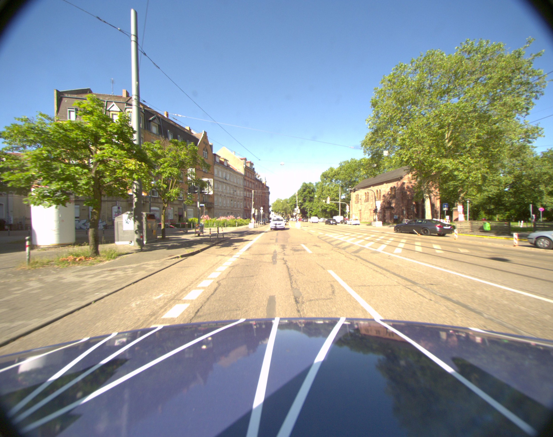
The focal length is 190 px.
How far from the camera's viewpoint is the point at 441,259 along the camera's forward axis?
8.06 meters

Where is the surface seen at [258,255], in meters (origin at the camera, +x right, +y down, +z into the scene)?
(-0.89, 1.59, 8.81)

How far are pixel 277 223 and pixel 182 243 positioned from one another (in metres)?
12.9

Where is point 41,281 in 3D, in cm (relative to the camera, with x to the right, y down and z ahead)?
(-644, 167, 531)

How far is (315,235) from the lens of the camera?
18854mm

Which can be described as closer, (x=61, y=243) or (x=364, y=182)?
(x=61, y=243)

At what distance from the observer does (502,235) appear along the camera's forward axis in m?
16.5

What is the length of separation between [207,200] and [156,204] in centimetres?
1274

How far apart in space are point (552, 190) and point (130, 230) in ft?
209

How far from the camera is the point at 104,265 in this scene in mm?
6914

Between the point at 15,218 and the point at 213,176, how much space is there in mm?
29465

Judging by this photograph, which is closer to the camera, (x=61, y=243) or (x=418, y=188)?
(x=61, y=243)

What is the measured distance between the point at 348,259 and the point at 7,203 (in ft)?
141

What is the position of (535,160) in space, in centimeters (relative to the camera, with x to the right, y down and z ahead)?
(4796, -1112, 3614)

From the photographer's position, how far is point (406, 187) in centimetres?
3850

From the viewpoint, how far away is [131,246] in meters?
10.1

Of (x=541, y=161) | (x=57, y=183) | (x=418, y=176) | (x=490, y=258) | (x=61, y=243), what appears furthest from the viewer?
(x=541, y=161)

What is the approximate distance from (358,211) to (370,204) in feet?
13.5

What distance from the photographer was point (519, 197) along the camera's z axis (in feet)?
148

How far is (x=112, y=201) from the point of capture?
2773 centimetres

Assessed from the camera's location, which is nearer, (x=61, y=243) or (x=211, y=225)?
(x=61, y=243)

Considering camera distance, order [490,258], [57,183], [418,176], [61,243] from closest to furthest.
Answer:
[57,183]
[490,258]
[61,243]
[418,176]

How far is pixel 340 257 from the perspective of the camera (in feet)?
28.2
